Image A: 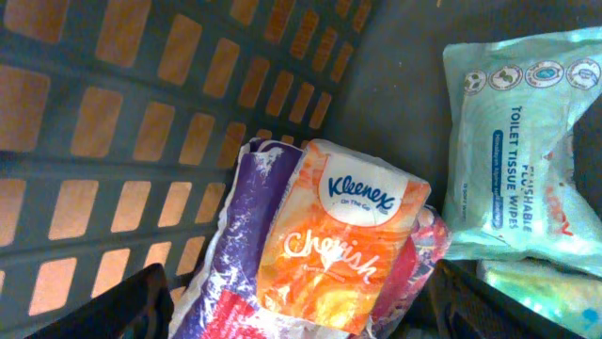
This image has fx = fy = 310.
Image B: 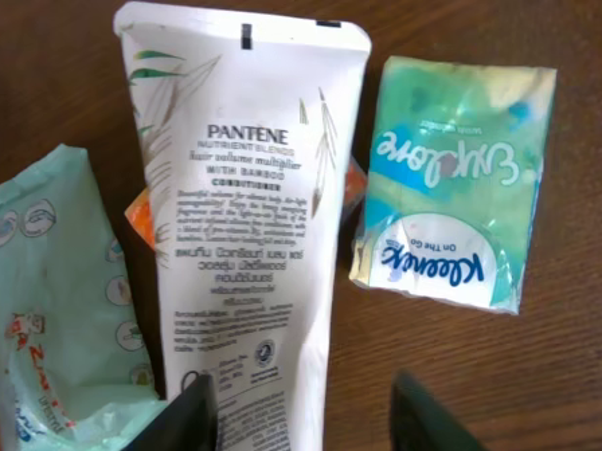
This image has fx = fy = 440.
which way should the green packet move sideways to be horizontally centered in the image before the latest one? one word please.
left
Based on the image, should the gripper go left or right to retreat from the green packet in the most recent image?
right
